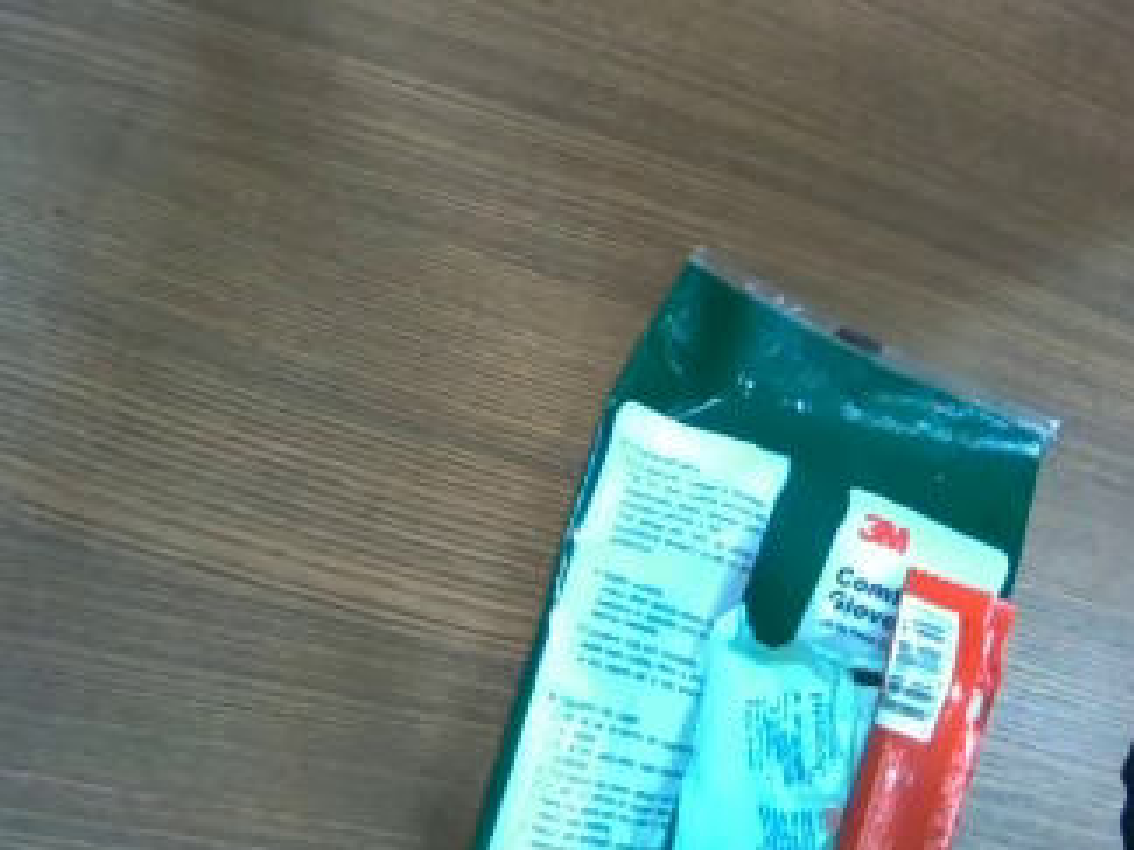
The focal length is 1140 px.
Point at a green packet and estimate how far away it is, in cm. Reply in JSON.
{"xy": [799, 466], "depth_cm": 31.5}
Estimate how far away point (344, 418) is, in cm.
29.3
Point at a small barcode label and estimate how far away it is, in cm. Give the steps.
Pixel: (925, 648)
Edge pixels: (907, 733), (933, 607)
Span in pixels = √((933 - 907)² + (733 - 607)²) = 129 px
Real span ≈ 3.6 cm
Depth = focal length · real span / span in pixels = 1140 · 3.6 / 129 = 31.8 cm
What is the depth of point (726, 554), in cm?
30.6
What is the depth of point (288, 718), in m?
0.284
